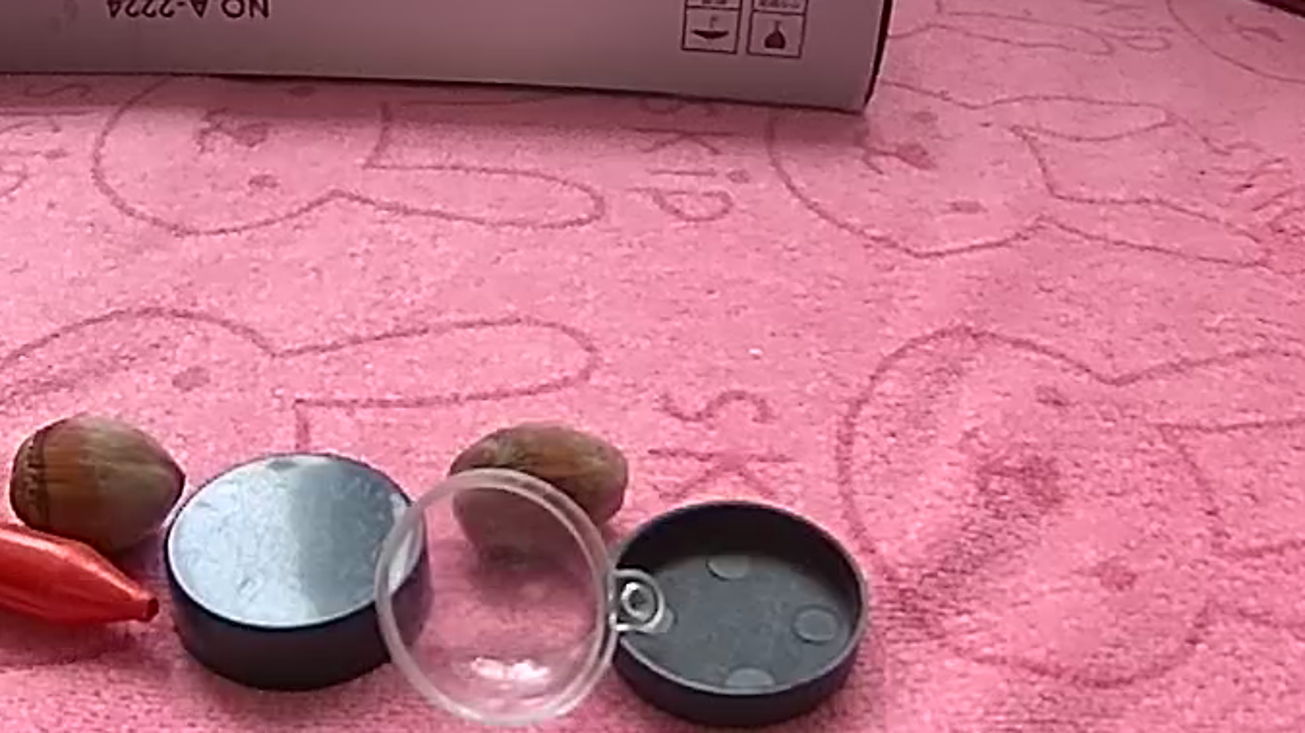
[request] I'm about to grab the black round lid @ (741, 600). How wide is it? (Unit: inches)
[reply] 1.2
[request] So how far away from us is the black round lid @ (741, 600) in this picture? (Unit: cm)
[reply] 18.3
